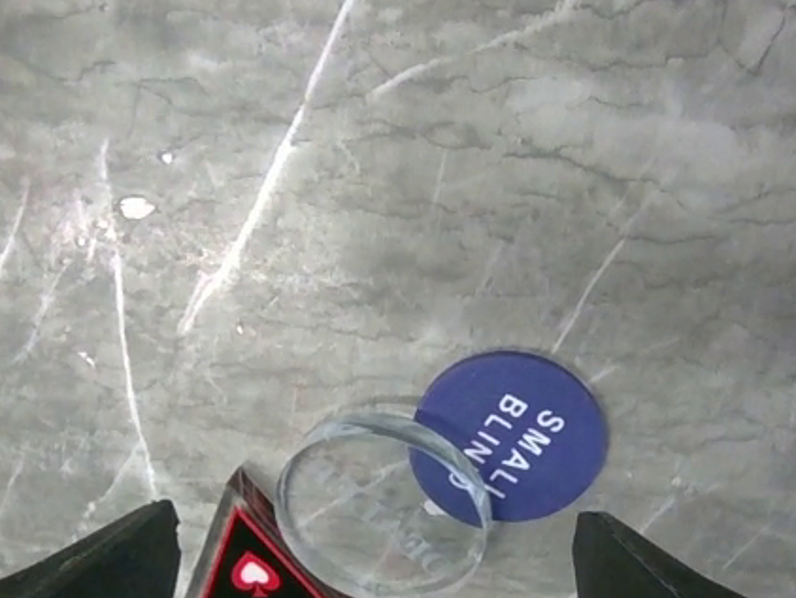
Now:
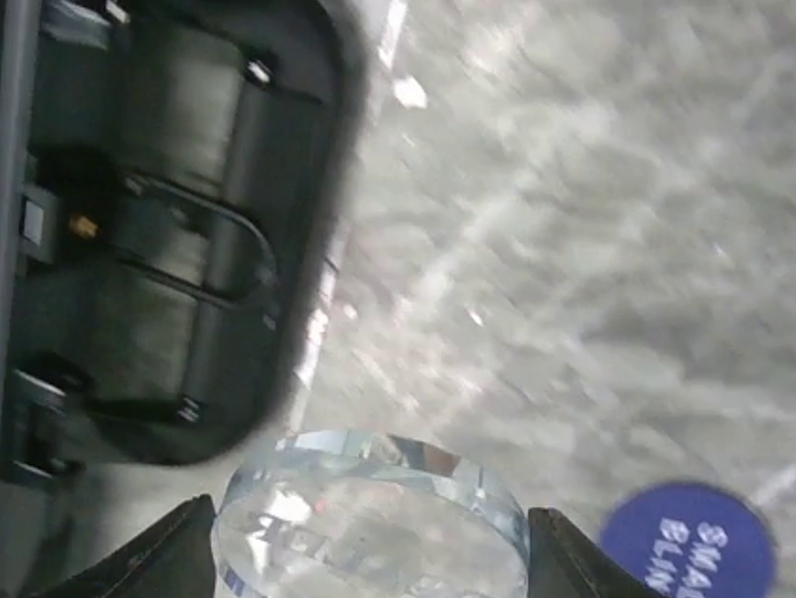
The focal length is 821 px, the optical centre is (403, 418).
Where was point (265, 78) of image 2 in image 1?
out of view
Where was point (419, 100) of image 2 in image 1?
out of view
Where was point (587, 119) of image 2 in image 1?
out of view
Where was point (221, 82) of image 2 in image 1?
out of view
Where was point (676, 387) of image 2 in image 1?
out of view
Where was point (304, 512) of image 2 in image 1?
out of view
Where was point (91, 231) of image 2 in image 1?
out of view
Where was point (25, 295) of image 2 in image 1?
out of view
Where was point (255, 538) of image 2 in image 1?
out of view
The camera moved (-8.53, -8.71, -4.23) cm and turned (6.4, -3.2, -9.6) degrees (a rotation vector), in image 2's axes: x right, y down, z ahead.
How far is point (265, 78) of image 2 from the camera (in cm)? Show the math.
In image 1: out of view, so can't triangulate
Depth ≈ 20.0 cm
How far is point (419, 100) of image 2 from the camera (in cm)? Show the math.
In image 1: out of view, so can't triangulate
Depth ≈ 21.0 cm
